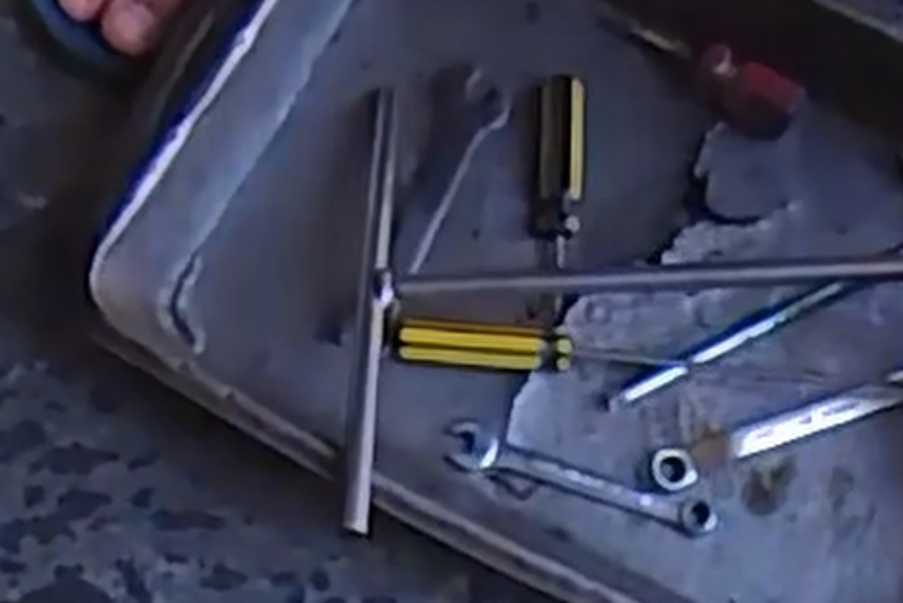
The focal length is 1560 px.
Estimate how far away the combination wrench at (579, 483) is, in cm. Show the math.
Edges: (447, 435), (715, 526)
Actual span parallel to the image plane ≈ 10.4 cm
Apparent span = √((715 - 447)² + (526 - 435)²) = 283 px
Distance = focal length × actual span / apparent span = 1560 × 10.4 / 283 = 57.3 cm
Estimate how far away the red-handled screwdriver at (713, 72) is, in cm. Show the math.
Edges: (619, 13), (796, 115)
Actual span parallel to the image plane ≈ 8.1 cm
Apparent span = √((796 - 619)² + (115 - 13)²) = 204 px
Distance = focal length × actual span / apparent span = 1560 × 8.1 / 204 = 61.9 cm
